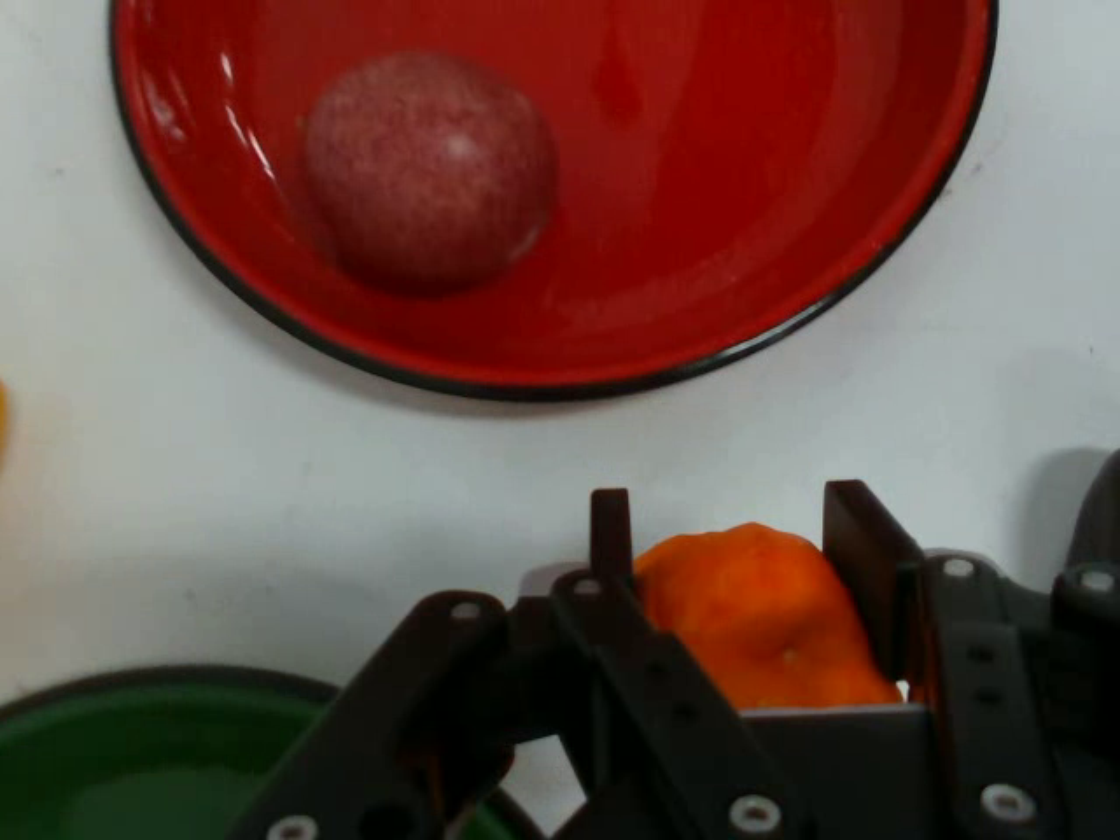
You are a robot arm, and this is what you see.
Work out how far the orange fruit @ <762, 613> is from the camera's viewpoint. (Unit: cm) ~16.7 cm
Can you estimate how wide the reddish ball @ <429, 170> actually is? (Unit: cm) ~6.2 cm
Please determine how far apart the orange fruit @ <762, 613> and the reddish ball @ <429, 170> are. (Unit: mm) ~135 mm
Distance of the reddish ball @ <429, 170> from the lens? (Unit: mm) ~248 mm
